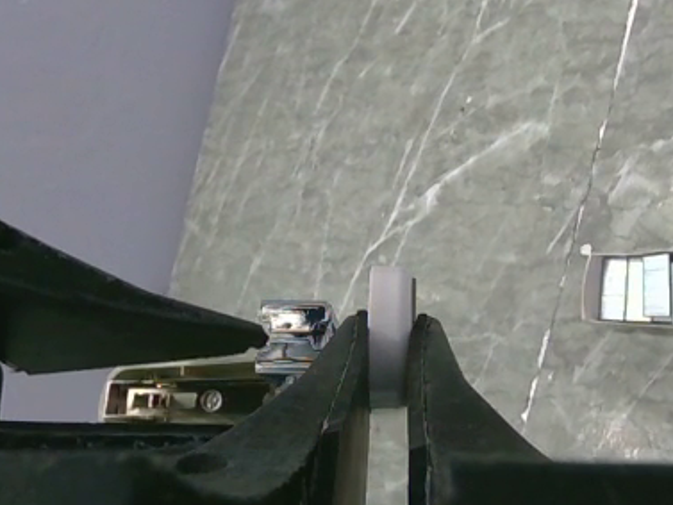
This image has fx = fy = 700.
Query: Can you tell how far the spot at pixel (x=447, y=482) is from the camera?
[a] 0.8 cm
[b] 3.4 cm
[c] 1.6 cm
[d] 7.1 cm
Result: b
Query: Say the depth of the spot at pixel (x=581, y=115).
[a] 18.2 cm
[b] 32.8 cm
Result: b
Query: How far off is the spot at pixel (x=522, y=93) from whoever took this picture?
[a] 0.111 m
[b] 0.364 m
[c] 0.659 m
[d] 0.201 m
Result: b
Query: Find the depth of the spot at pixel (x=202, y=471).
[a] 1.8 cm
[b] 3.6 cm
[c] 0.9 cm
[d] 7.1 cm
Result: d
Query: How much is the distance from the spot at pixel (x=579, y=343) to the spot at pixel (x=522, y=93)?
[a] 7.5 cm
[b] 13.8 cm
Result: b
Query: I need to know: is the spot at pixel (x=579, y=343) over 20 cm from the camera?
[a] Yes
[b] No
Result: a
